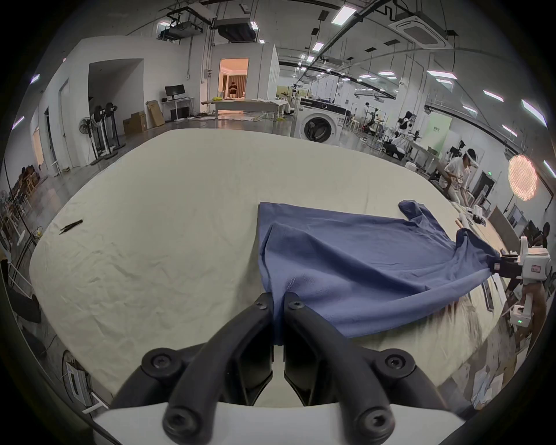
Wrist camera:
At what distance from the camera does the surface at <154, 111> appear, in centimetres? 317.3 centimetres
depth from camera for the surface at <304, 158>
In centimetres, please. 63.7 centimetres
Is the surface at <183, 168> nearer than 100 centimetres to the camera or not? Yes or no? yes
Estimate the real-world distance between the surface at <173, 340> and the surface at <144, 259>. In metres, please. 0.153 metres
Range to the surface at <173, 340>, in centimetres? 15.3 centimetres
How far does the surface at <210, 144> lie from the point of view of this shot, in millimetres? 656 millimetres
